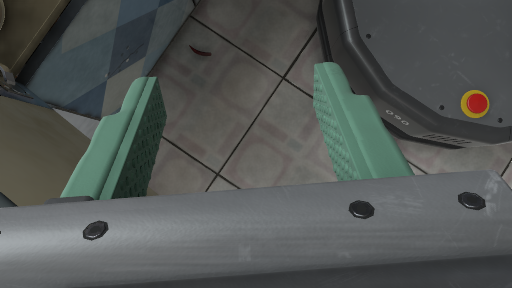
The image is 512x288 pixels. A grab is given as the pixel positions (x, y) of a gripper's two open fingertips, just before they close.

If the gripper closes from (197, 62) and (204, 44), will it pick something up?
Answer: Yes

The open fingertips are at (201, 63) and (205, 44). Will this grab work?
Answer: Yes

